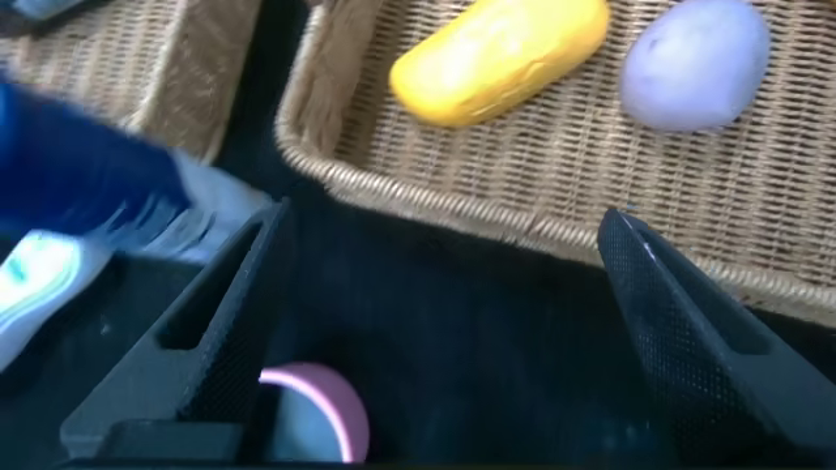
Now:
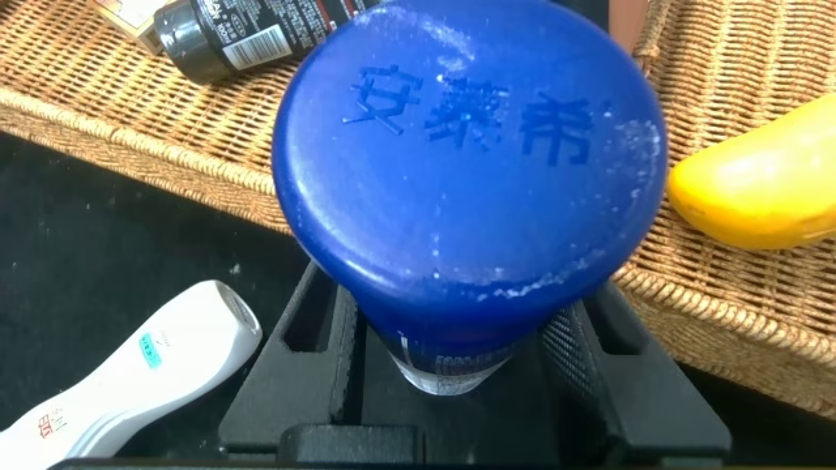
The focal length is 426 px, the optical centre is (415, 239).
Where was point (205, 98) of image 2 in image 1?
[27, 50]
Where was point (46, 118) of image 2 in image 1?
out of view
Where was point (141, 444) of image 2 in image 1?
[43, 334]
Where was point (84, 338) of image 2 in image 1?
out of view
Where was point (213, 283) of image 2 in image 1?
hidden
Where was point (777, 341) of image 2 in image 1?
[397, 196]
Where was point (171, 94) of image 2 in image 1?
out of view
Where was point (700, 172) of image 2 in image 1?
[402, 71]
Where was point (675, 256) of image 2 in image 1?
[414, 140]
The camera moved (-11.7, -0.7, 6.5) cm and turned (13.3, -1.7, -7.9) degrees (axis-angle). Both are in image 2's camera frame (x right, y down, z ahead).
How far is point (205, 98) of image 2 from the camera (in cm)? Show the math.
In image 1: (27, 50)
Lens distortion: small
Corrected for the turn = (27, 50) rotated by (-13.3, 1.7, 7.9) degrees = (99, 118)
Disparity in x = 99 - 205 = -106 px
Pixels from centre = 99 - 415 = -316 px
Depth = (focal length × move right - pixels from centre × move ahead) / disparity = (426 × (-11.7) - (-316) × 6.5) / (-106) = (-4984.2 - (-2054)) / (-106) = -2930.2 / (-106) = 27.6 cm
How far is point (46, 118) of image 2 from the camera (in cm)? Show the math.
In image 1: out of view, so can't triangulate
Depth by eye ≈ 21.5 cm
